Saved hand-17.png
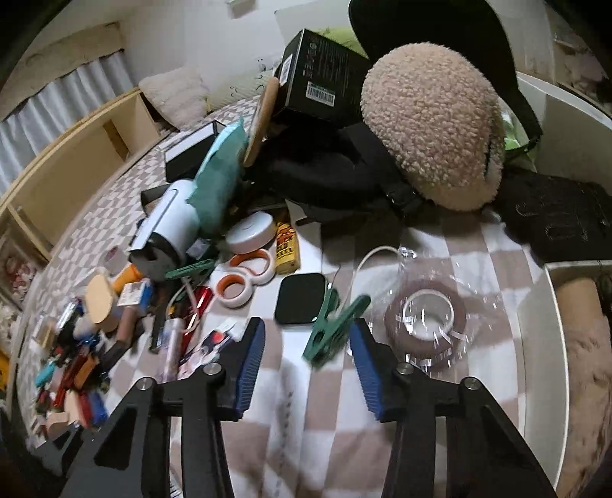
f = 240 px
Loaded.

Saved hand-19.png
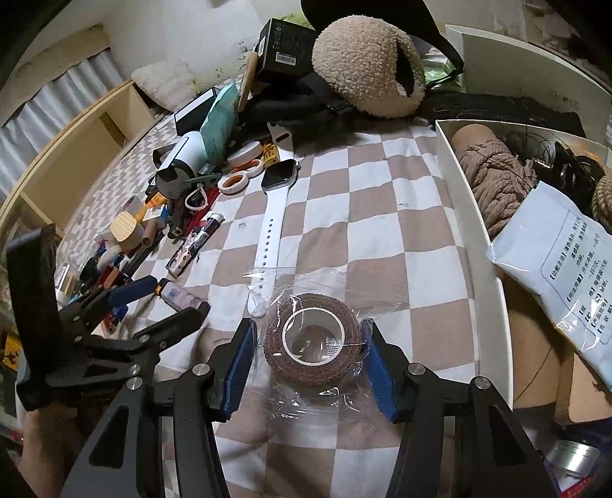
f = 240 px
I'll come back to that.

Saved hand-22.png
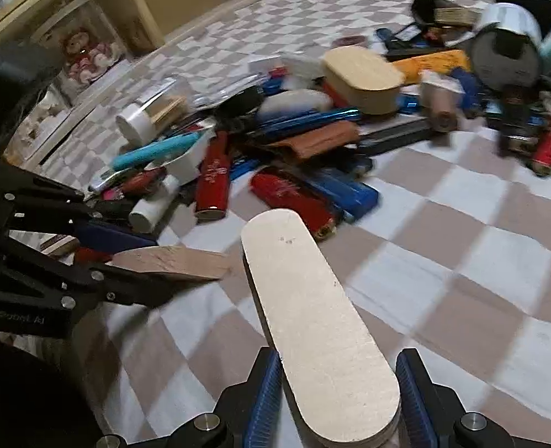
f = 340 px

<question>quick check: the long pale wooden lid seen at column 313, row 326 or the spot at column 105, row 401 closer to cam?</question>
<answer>long pale wooden lid seen at column 313, row 326</answer>
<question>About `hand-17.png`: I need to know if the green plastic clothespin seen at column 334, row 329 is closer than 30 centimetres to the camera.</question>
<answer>Yes.</answer>
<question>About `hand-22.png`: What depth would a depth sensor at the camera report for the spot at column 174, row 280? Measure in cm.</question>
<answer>18.8</answer>
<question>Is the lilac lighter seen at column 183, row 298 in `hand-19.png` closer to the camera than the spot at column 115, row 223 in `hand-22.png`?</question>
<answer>Yes.</answer>
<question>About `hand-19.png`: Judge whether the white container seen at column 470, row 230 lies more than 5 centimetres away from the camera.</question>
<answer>Yes.</answer>
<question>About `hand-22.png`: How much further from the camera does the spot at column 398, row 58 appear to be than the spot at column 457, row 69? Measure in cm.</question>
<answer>5.9</answer>
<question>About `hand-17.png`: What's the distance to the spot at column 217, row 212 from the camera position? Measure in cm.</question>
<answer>21.7</answer>
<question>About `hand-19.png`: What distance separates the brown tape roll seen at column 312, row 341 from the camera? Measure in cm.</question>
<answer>10.9</answer>
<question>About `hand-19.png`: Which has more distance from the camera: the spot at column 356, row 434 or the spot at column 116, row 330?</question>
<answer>spot at column 116, row 330</answer>
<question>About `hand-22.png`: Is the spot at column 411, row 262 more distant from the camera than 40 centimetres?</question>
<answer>No.</answer>
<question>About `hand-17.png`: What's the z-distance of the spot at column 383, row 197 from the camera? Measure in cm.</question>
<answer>15.0</answer>
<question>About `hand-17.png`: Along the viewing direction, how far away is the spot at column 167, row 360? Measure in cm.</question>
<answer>14.3</answer>
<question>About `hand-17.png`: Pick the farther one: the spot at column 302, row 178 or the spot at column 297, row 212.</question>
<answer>spot at column 297, row 212</answer>
